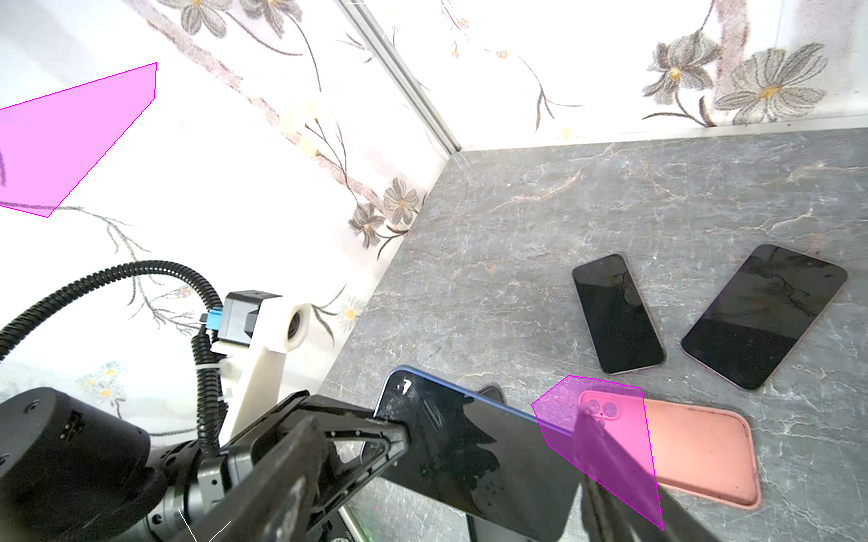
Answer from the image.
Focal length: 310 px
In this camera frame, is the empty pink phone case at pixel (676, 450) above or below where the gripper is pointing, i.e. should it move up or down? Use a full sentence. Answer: To be aimed dead at the empty pink phone case at pixel (676, 450), I should move in my camera view down.
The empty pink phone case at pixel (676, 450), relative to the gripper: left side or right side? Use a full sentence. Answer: The side of the gripper that the empty pink phone case at pixel (676, 450) is on is the right.
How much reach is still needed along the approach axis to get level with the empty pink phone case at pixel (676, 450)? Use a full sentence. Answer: To be level with the empty pink phone case at pixel (676, 450), the gripper must still advance 5.1 inches.
